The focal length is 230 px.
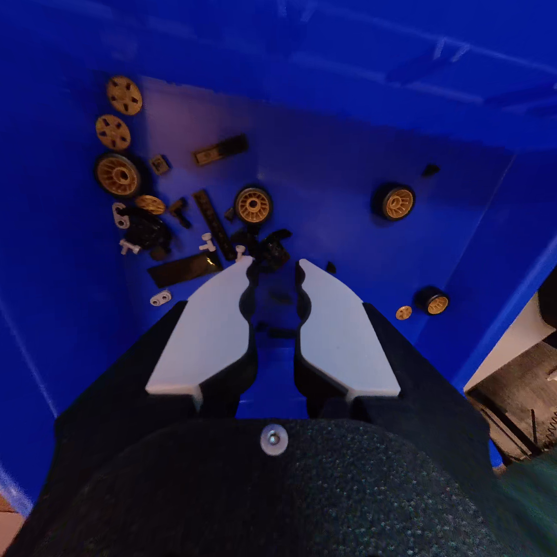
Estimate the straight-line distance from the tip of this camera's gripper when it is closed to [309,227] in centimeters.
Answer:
4.2

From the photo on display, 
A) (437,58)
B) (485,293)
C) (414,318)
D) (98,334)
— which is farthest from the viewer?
(414,318)

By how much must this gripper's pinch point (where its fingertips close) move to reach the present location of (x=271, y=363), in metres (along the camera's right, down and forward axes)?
(-0.005, 0.085, 0.064)

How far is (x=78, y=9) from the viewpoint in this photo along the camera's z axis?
7.2 cm

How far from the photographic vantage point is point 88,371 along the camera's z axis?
13.2 centimetres

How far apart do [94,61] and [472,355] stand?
299 millimetres

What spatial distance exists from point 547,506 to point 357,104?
37.1 centimetres

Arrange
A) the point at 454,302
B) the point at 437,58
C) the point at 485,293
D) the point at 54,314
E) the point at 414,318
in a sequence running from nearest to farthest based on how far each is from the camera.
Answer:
the point at 437,58 → the point at 54,314 → the point at 485,293 → the point at 454,302 → the point at 414,318

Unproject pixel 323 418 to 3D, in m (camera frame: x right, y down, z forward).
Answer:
(0.010, 0.032, 0.053)

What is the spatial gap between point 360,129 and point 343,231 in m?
0.063

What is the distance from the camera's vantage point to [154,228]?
0.145 m

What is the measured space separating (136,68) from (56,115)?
1.58 inches

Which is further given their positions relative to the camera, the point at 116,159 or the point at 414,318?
the point at 414,318

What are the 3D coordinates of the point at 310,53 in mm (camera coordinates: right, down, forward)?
(11, -77, 80)

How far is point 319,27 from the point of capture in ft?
0.222

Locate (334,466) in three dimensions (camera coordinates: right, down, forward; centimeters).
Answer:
(1.1, 3.6, 4.5)

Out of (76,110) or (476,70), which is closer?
(476,70)

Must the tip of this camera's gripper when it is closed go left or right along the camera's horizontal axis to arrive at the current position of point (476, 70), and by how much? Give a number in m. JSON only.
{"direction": "right", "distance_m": 0.068}

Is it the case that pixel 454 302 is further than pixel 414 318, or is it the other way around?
pixel 414 318

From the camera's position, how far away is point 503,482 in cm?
23.9

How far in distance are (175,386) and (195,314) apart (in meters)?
0.028

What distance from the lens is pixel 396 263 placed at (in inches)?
7.50

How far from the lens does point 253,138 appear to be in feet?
0.443

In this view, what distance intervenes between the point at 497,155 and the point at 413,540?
0.219 meters

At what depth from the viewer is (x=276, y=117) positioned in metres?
0.132

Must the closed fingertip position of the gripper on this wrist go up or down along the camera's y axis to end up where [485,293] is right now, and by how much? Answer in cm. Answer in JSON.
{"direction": "down", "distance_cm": 2.1}

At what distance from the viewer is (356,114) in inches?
5.13
